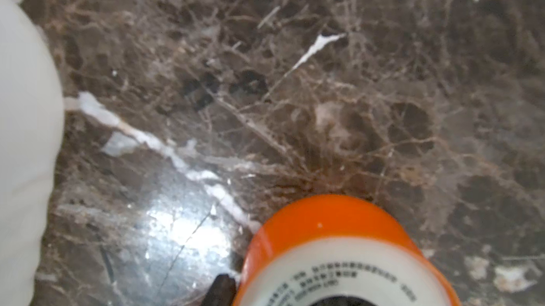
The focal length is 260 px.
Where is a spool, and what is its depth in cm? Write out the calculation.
Pixel: (331, 248)
Endpoints: (240, 283), (448, 283)
Size in the image = 448 - 240 = 208 px
Physical size: about 6.0 cm
Depth = focal length * physical size / size in the image = 260 * 6.0 / 208 = 7.5 cm
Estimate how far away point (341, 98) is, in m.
0.089
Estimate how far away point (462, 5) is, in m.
0.082
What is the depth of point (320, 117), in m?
0.091
